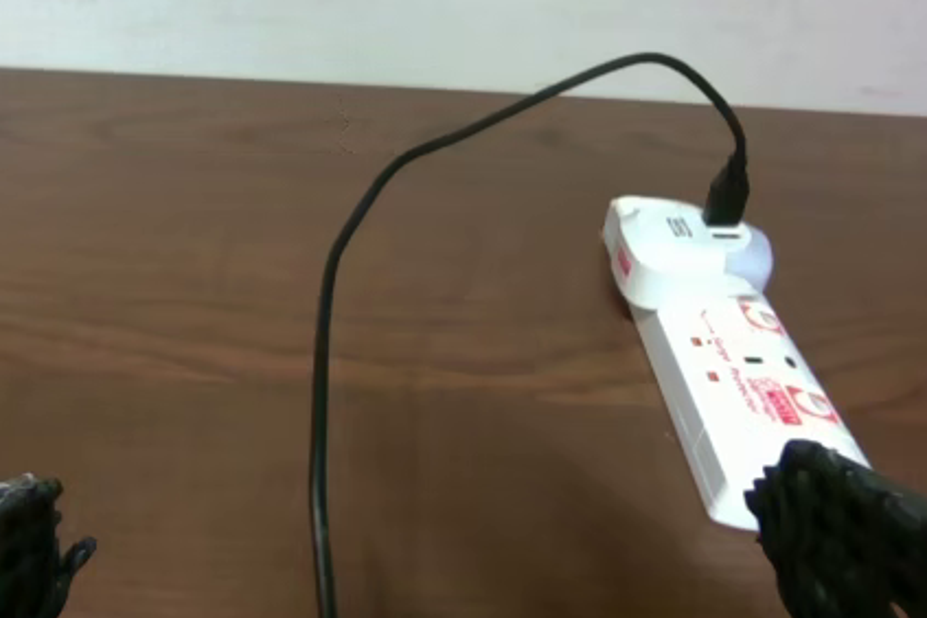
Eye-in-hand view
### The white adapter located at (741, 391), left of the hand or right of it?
right

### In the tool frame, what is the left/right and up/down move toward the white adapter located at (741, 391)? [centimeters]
right 14.0, down 9.2

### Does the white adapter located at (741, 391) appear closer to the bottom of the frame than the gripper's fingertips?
no

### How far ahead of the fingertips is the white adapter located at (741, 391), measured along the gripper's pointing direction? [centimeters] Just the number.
16.6

